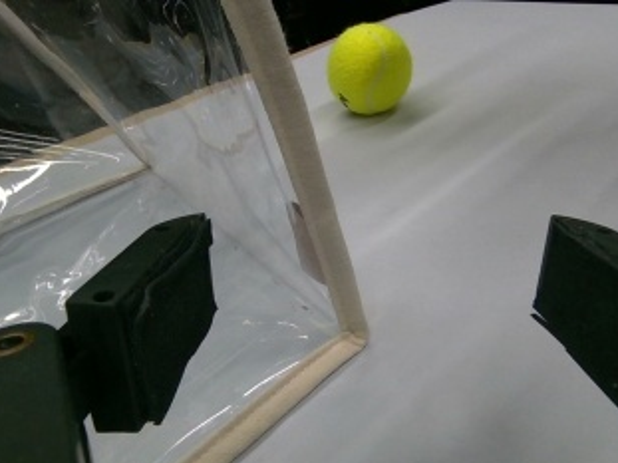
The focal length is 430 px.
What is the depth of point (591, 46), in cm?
41.4
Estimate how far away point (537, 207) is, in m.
0.229
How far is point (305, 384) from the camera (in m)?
0.161
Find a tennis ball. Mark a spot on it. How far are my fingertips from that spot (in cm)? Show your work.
Where the fingertips would meet: at (384, 246), depth ≈ 11.2 cm
Tennis ball: at (370, 62), depth ≈ 30.7 cm
Ahead = object depth - fingertip depth = 30.7 - 11.2 = 19.5 cm
Right of the fingertips ≈ 0.8 cm
Down from the fingertips ≈ -12.8 cm
Total distance = sqrt(ahead^2 + right^2 + down^2) = sqrt(19.5^2 + 0.8^2 + (-12.8)^2) = 23.3 cm
